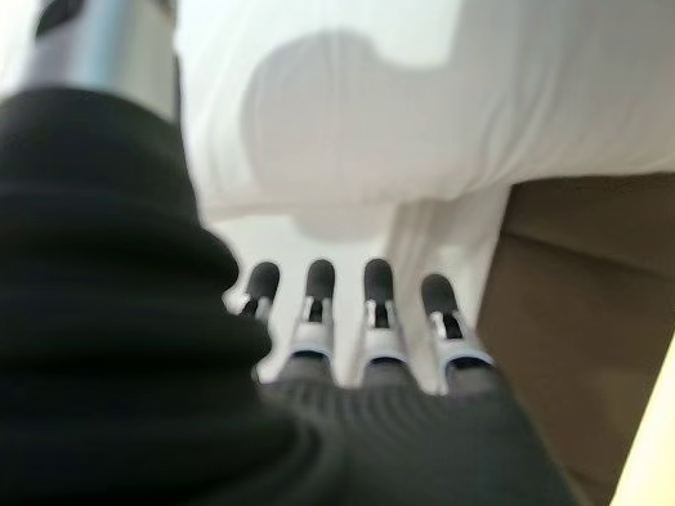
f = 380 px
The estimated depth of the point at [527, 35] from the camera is 0.249 meters.
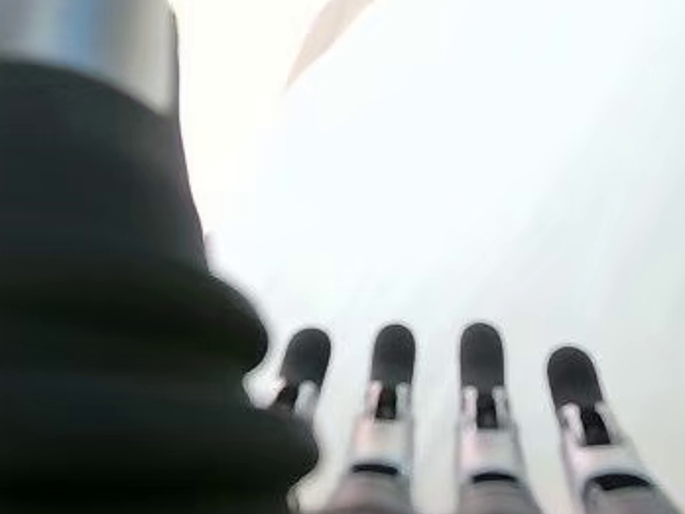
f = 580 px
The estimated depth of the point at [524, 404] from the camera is 0.364 meters.
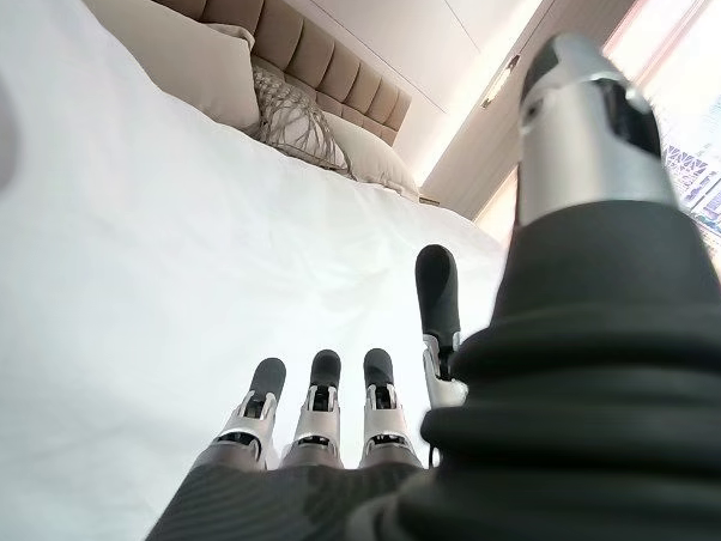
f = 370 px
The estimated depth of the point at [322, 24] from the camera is 1.574 meters.
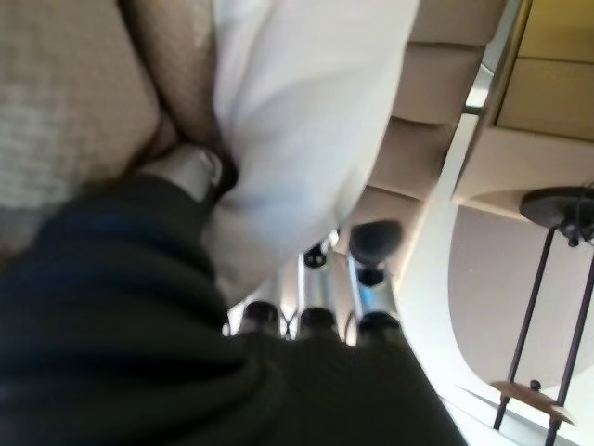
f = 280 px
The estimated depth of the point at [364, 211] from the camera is 0.701 meters.
